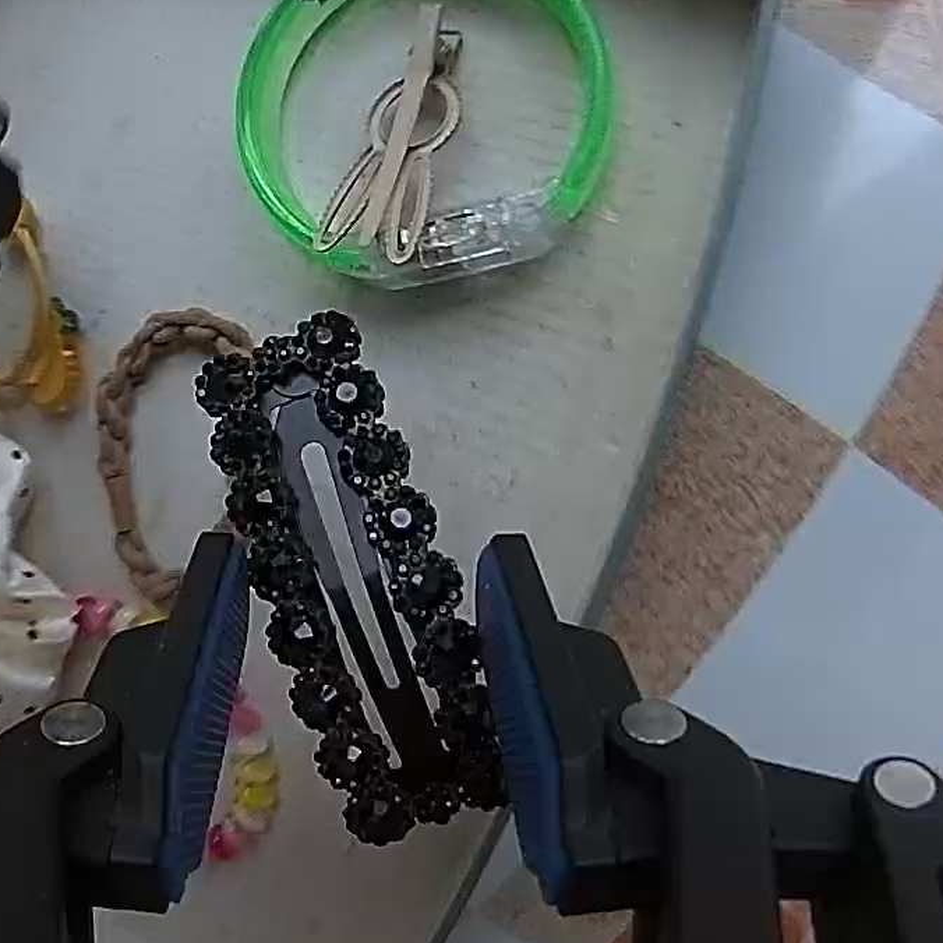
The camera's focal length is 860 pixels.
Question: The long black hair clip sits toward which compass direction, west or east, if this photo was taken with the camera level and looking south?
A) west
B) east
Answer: B

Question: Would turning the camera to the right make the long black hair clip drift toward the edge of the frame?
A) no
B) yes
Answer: B

